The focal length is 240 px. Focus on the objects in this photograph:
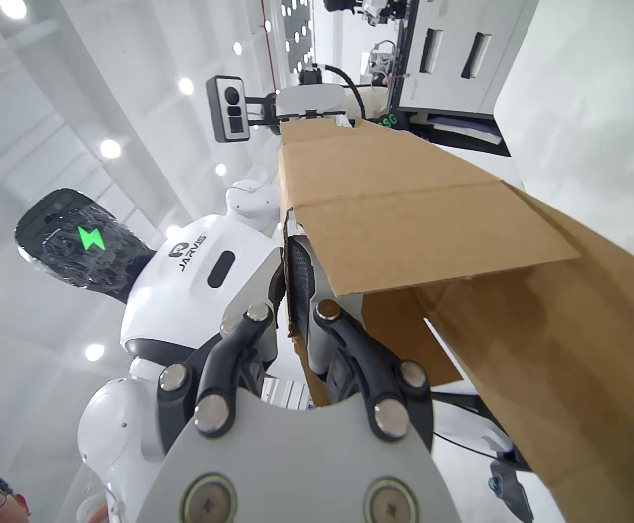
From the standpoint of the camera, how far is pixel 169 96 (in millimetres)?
3247

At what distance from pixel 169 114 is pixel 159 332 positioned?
4003 mm

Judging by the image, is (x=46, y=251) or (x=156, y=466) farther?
(x=46, y=251)

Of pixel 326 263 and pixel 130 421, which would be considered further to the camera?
pixel 130 421

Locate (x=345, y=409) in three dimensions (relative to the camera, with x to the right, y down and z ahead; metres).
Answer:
(0.011, 0.041, 0.061)

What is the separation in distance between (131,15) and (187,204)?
240.6 centimetres

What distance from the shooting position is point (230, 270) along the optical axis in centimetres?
37.4

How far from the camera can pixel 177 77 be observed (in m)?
3.32

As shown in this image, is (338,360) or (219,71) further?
(219,71)

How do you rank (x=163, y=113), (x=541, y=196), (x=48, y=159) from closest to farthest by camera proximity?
1. (x=541, y=196)
2. (x=48, y=159)
3. (x=163, y=113)

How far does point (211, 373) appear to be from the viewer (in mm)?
66

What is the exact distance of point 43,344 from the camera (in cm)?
231.9

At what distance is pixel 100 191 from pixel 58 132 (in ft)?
2.13

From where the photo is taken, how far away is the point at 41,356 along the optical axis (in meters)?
2.31

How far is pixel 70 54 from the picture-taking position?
210.6 centimetres

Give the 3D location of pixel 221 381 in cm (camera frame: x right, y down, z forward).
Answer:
(-2.3, 3.4, 6.4)

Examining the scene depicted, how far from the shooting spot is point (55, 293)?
7.837 feet

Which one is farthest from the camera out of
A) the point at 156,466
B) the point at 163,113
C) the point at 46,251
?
the point at 163,113

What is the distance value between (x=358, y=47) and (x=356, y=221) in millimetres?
6629

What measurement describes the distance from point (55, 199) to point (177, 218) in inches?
140.37

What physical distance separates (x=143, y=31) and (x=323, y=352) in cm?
436.4

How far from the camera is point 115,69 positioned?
2517mm

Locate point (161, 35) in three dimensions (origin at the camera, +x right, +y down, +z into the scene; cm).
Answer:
(-190.8, -295.1, 297.8)
